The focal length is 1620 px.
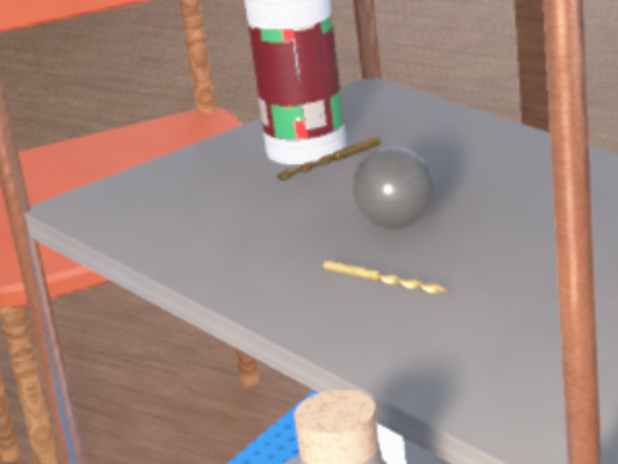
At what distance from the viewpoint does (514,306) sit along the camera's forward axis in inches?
29.88

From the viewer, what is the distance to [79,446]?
0.99 m

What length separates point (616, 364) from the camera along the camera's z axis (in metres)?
0.70

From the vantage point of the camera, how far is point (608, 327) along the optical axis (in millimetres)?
731

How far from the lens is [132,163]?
7.309 feet
